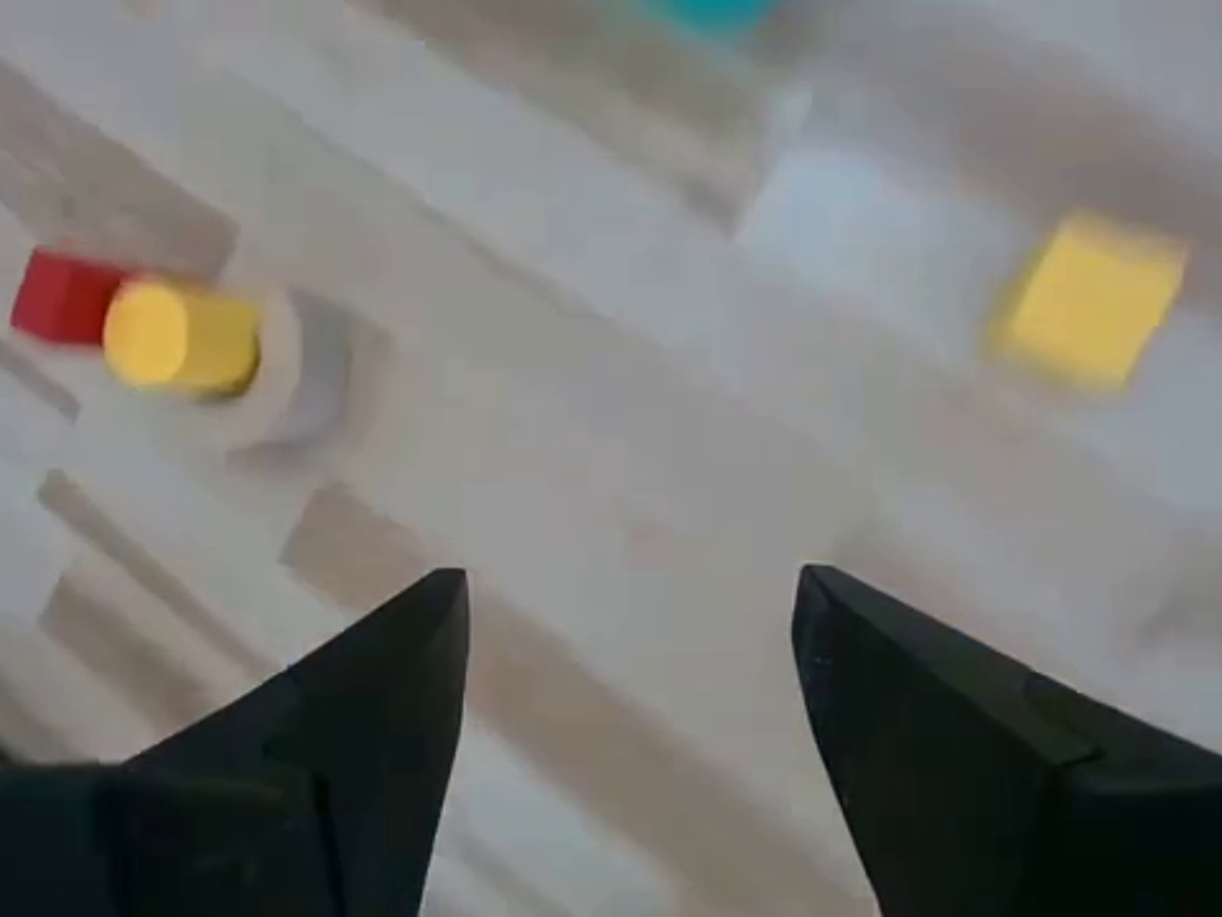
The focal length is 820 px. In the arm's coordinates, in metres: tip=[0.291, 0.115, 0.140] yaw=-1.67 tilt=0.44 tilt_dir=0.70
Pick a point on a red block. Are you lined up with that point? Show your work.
Red block: pixel (70, 284)
Where the gripper would land: (752, 496)
Error right in the picture ≈ -0.182 m
Error up in the picture ≈ 0.060 m
Picture right, in the arm's axes = (cos(yaw), sin(yaw)) = (cos(-1.67), sin(-1.67)) = (-0.099, -0.995)
Picture up, in the arm's axes = (-sin(yaw), cos(yaw)) = (0.995, -0.099)
Move = error right · picture right + error up · picture up = -0.182 · (-0.099, -0.995) + 0.060 · (0.995, -0.099) = (0.078, 0.175) m
Target = tip + move = (0.291, 0.115) + (0.078, 0.175) = (0.369, 0.290) m
Distance to move = √(0.078² + 0.175²) = 0.192 m
Lined up (within 0.02 m)? 0.192 ≥ 0.02, so no
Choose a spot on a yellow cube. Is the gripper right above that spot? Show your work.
Yellow cube: pixel (1083, 317)
Where the gripper would land: (752, 496)
Error right in the picture ≈ 0.082 m
Error up in the picture ≈ 0.049 m
Picture right, in the arm's axes = (cos(yaw), sin(yaw)) = (cos(-1.67), sin(-1.67)) = (-0.099, -0.995)
Picture up, in the arm's axes = (-sin(yaw), cos(yaw)) = (0.995, -0.099)
Move = error right · picture right + error up · picture up = 0.082 · (-0.099, -0.995) + 0.049 · (0.995, -0.099) = (0.041, -0.086) m
Target = tip + move = (0.291, 0.115) + (0.041, -0.086) = (0.332, 0.029) m
Distance to move = √(0.041² + (-0.086)²) = 0.095 m
Lined up (within 0.02 m)? 0.095 ≥ 0.02, so no
